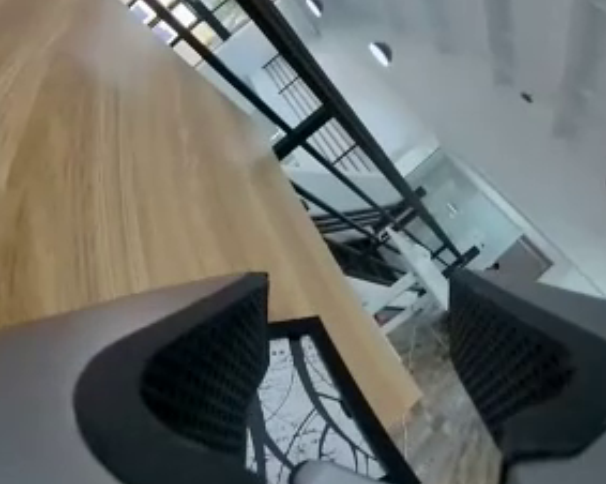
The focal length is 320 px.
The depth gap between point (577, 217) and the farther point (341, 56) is 2.02 m.
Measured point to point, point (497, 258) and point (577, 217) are 1.57 m apart.
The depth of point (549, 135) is 4.18 m.
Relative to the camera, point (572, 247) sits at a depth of 4.29 m.
